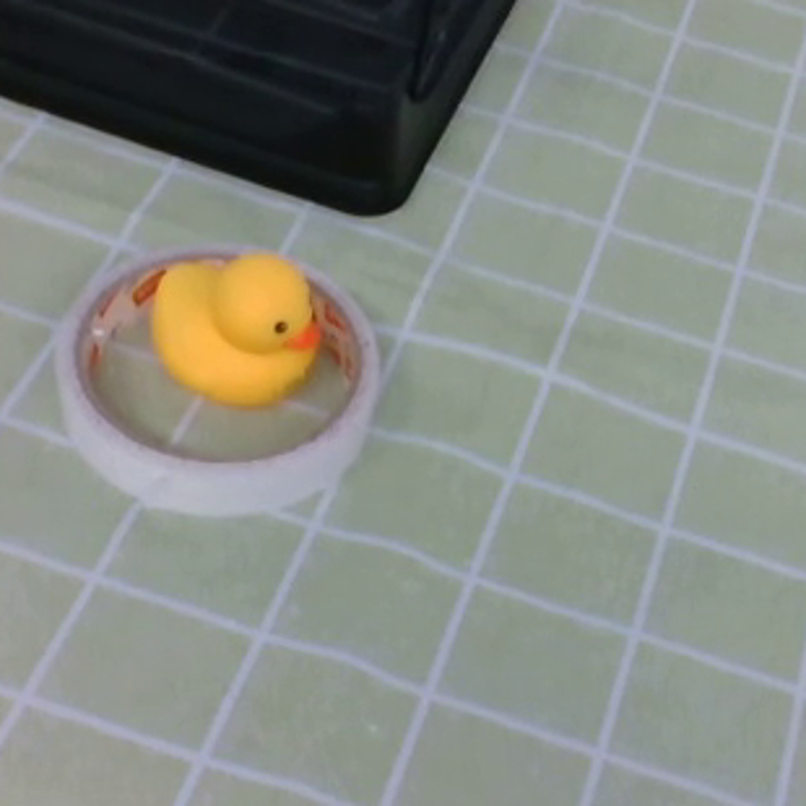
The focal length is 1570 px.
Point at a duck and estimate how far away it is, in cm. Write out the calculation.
Pixel: (237, 331)
Opposite edges: (152, 330), (318, 330)
Span in the image = 318 − 152 = 166 px
Physical span ≈ 5.0 cm
Depth = focal length × physical span ÷ span in the image = 1570 × 5.0 ÷ 166 = 47.3 cm
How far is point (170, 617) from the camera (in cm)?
41.9
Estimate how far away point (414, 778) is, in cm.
40.1
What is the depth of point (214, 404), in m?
0.464
